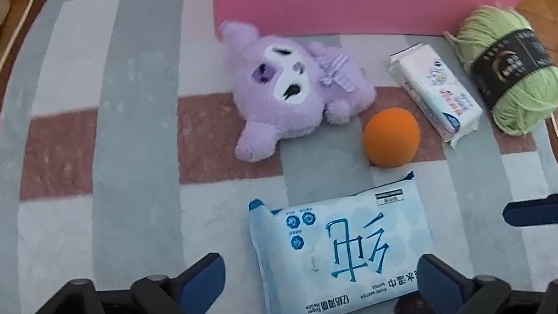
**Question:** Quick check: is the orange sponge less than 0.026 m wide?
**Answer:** no

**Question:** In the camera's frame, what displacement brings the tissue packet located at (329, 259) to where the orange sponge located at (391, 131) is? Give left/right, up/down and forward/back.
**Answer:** 0.044 m right; 0.080 m up; 0.029 m forward

